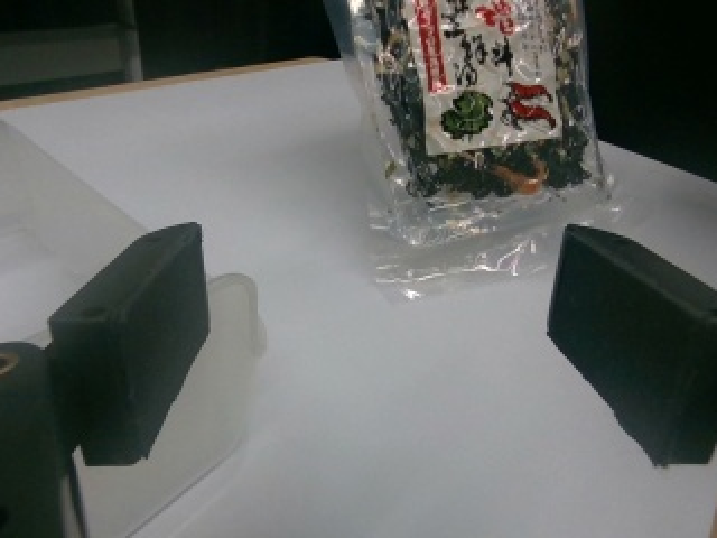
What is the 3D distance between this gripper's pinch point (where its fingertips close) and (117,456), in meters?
0.06

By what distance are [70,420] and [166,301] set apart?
2.3cm

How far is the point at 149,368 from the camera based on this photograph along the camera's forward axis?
0.254 ft

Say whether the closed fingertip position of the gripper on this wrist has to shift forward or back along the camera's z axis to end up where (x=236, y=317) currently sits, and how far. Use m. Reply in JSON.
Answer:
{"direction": "forward", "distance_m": 0.020}

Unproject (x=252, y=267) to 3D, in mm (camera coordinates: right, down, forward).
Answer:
(-59, -1, 267)

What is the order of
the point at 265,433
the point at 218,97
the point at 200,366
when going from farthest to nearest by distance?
the point at 218,97 > the point at 265,433 > the point at 200,366

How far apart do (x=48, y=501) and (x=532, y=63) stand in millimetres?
331

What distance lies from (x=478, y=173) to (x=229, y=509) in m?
0.24

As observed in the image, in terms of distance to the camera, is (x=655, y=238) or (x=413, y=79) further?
(x=655, y=238)

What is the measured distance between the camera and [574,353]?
0.10m

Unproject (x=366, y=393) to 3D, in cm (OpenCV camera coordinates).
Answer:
(0.3, 5.4, 21.0)

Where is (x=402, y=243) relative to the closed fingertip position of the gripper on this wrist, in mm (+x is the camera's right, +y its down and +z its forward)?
(25, -12, 202)

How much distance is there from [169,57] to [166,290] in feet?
8.40

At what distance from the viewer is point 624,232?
36.8cm

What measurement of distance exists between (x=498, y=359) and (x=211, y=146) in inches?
10.77

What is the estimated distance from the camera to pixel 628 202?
1.351 feet

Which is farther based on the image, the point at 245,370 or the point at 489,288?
the point at 489,288

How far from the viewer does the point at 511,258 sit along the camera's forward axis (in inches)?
12.41

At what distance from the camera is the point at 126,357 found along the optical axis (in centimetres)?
7.0

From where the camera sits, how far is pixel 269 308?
244 mm

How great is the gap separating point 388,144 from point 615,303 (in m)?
0.22

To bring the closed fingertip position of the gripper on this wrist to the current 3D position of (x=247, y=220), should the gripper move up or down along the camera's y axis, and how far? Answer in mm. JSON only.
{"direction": "up", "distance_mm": 26}

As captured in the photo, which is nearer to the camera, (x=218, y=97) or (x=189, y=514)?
(x=189, y=514)

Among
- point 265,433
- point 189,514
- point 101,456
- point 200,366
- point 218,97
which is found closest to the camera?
point 101,456

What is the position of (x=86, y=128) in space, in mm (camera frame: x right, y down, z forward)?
(-214, -110, 376)

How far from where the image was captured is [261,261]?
27.3 centimetres

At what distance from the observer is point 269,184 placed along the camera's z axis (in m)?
0.35
